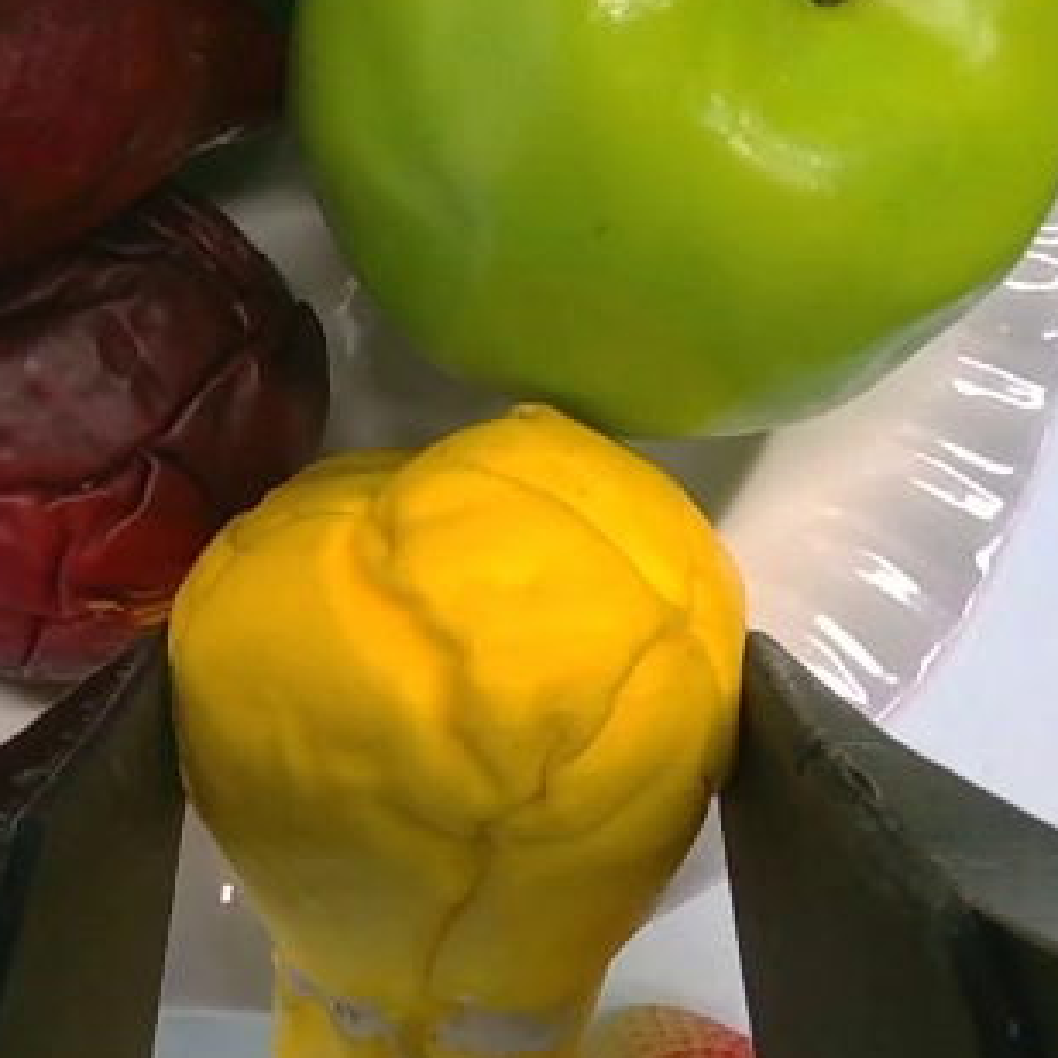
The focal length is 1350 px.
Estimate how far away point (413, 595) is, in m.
0.12
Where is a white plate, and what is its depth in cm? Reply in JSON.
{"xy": [912, 534], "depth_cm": 16.8}
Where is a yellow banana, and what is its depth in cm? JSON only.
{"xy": [451, 709], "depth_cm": 11.3}
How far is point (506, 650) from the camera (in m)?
0.11
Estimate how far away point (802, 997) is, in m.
0.12
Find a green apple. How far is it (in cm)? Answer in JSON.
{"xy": [688, 36], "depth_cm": 10.9}
